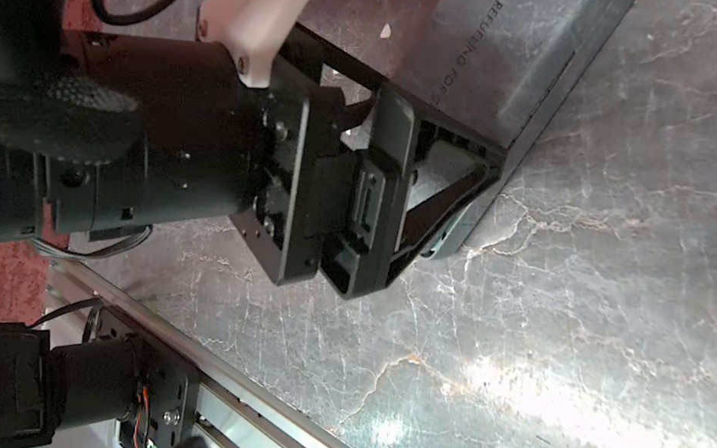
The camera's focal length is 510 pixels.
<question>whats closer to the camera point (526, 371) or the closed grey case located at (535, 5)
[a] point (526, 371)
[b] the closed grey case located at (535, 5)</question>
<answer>[b]</answer>
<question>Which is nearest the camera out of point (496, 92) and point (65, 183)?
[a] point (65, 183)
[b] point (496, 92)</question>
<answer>[a]</answer>
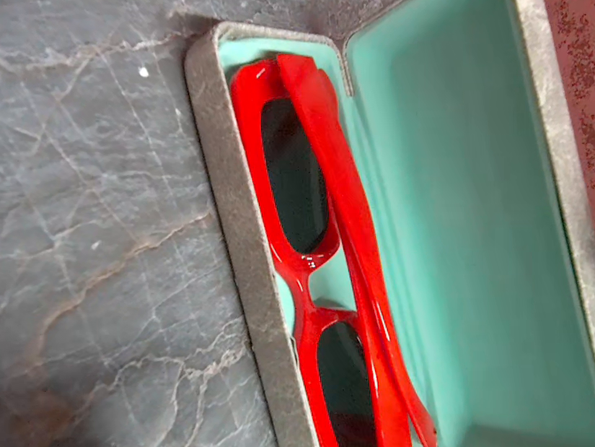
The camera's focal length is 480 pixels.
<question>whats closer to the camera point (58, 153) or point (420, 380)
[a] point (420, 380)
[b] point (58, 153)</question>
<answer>[b]</answer>
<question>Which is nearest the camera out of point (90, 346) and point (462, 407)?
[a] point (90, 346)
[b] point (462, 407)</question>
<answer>[a]</answer>
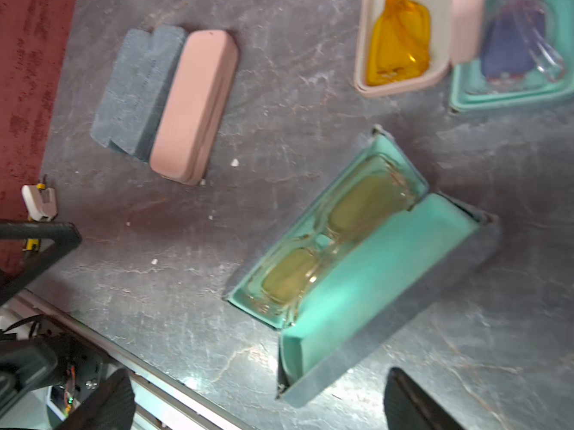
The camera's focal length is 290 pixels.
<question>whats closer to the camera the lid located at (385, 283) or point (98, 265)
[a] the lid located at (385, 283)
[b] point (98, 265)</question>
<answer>[a]</answer>
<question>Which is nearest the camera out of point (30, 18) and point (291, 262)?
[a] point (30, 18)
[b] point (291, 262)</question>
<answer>[b]</answer>
